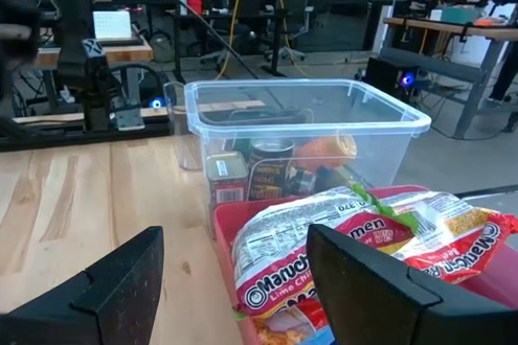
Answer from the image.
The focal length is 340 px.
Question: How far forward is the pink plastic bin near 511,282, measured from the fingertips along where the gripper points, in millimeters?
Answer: 173 millimeters

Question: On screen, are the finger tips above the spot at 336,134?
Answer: no

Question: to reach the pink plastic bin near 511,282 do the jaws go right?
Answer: yes

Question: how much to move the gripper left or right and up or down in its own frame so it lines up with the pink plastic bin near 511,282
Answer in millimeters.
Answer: 272 millimeters right, 139 millimeters down

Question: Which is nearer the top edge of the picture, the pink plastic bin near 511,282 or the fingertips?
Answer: the fingertips

